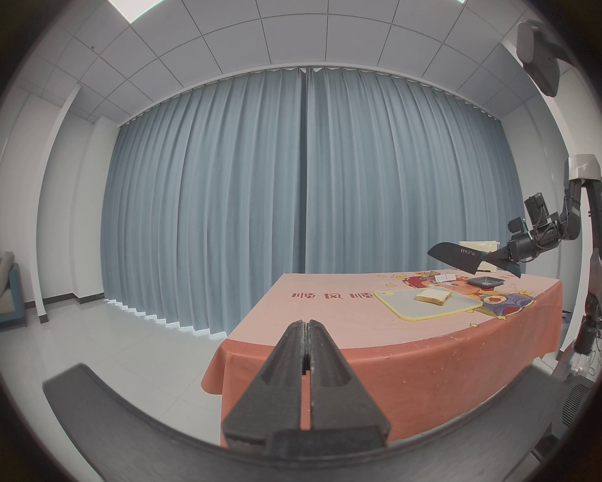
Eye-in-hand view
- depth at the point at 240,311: 4 feet
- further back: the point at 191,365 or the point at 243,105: The point at 243,105
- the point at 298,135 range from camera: 4 feet
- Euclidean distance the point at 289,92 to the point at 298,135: 2 feet
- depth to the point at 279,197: 4 feet
